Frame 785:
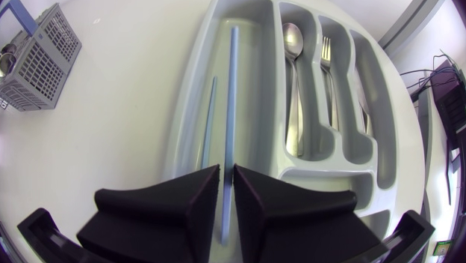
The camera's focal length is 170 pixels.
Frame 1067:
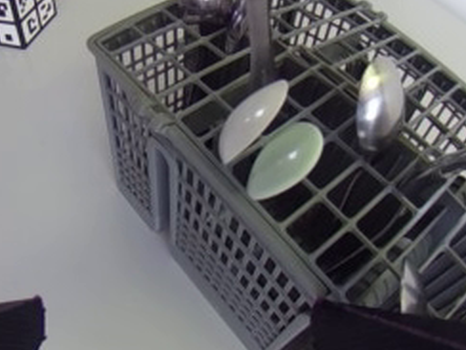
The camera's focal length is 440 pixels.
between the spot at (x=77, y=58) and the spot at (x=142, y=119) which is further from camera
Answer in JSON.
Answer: {"estimate": "spot at (x=77, y=58)"}
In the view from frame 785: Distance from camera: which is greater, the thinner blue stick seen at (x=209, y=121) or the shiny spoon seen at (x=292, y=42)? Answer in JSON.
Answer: {"estimate": "shiny spoon"}
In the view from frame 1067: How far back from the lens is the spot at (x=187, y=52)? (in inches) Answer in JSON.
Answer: {"estimate_in": 7}
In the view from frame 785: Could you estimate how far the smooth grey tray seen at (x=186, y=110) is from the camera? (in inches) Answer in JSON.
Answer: {"estimate_in": 5}
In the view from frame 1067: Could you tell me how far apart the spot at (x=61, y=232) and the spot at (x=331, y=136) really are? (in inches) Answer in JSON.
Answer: {"estimate_in": 7}
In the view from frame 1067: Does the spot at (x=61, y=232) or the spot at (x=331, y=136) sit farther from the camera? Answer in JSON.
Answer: {"estimate": "spot at (x=61, y=232)"}
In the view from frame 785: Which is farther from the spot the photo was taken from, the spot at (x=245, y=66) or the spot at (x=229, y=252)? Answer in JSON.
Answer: {"estimate": "spot at (x=245, y=66)"}
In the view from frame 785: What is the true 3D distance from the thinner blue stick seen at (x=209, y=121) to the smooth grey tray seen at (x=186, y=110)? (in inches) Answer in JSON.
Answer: {"estimate_in": 2}
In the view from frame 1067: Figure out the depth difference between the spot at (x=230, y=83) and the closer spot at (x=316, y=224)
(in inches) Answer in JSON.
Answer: {"estimate_in": 1}
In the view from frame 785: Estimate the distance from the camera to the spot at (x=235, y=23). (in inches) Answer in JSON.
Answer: {"estimate_in": 9}
